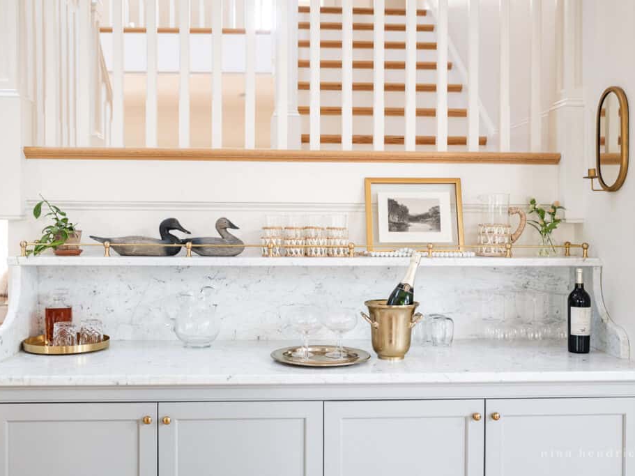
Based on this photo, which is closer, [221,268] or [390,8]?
[221,268]

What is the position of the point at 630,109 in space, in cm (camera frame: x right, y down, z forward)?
(118, -48, 246)

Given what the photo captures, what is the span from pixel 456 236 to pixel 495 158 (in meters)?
0.39

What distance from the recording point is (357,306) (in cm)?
281

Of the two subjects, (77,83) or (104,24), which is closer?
(77,83)

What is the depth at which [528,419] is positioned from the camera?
7.54ft

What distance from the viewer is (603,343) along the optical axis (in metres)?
2.61

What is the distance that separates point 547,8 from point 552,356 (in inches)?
65.9

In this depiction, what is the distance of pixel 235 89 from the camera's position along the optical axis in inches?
234

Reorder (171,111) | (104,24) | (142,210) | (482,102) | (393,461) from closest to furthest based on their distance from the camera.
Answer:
1. (393,461)
2. (142,210)
3. (482,102)
4. (104,24)
5. (171,111)

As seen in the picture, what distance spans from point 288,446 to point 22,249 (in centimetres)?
128

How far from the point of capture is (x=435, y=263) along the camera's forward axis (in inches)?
101

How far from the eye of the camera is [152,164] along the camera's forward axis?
8.90 feet

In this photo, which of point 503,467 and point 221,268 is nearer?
point 503,467

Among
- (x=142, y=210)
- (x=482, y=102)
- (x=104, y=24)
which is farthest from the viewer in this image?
(x=104, y=24)

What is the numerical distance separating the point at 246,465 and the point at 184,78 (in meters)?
1.61

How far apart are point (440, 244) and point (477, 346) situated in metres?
0.45

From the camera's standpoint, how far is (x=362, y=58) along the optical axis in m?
5.31

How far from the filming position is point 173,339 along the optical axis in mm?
2734

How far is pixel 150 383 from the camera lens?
2145 mm

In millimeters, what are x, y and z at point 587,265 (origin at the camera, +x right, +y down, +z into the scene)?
(1099, 113, 2641)

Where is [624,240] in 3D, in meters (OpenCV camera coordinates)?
(1.18, 0.01, 2.49)

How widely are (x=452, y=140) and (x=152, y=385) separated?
8.59 ft
